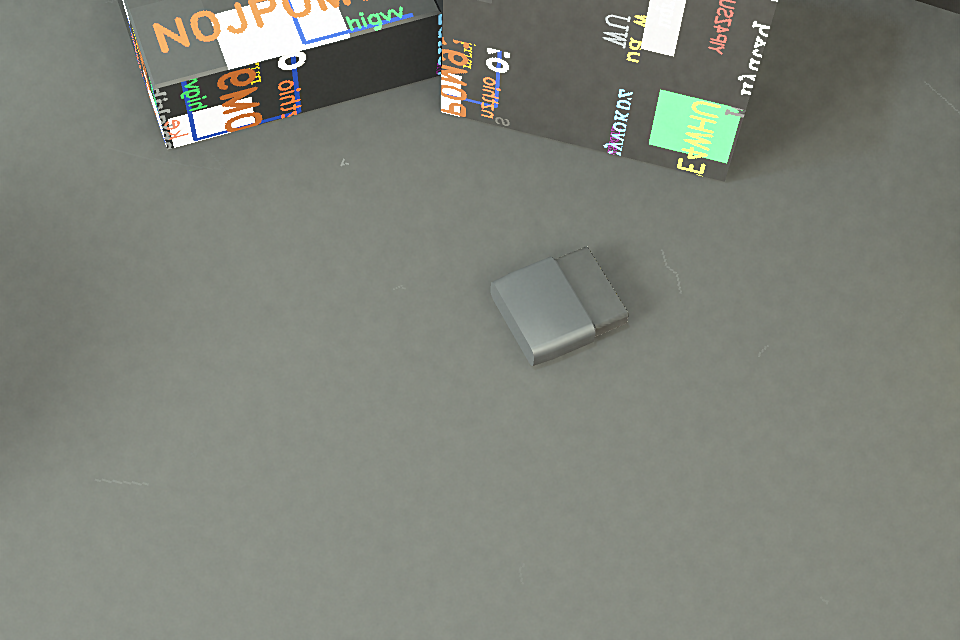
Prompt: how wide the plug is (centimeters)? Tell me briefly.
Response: Probably around 3 cm.

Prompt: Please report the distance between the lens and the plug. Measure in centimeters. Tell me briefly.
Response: Estimated at 44 cm.

